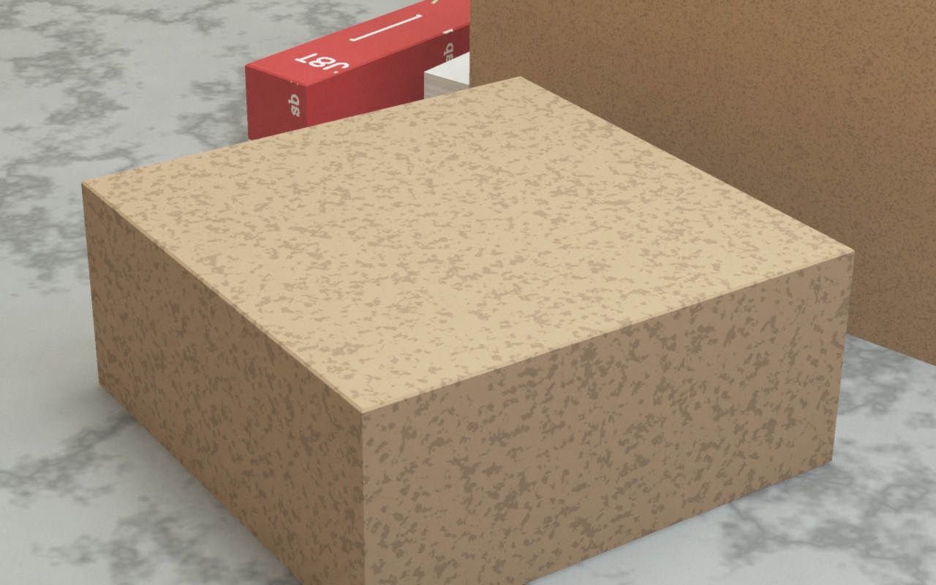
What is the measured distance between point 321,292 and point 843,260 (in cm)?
17.3

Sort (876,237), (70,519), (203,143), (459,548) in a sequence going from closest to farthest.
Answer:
(459,548)
(70,519)
(876,237)
(203,143)

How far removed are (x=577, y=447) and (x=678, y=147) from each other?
221mm

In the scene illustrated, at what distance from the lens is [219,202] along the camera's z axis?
0.68 m

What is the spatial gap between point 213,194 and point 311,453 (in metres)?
0.13

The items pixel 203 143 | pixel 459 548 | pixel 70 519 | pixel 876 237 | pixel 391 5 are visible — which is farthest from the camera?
pixel 391 5

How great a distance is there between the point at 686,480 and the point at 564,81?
0.24 metres

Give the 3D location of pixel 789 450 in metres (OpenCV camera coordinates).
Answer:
(0.110, 0.054, 0.672)

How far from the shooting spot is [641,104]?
80.2 centimetres

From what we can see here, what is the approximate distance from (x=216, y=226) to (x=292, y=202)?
0.03m

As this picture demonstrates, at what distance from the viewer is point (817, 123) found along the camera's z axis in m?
0.75

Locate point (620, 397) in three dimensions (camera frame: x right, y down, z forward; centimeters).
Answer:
(4.8, 3.3, 61.3)

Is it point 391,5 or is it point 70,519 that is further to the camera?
point 391,5

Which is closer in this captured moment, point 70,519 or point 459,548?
point 459,548

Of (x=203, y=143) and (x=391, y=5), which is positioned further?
(x=391, y=5)

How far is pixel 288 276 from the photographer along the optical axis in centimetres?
62.8

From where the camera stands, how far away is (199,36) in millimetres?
1071

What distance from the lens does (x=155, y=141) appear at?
0.94 m

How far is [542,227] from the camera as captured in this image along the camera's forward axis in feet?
2.17

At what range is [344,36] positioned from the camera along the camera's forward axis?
0.94 m

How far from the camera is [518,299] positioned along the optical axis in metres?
0.62

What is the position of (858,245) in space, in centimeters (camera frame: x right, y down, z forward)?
(15.0, -1.8, 75.5)

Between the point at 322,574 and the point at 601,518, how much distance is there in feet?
0.30
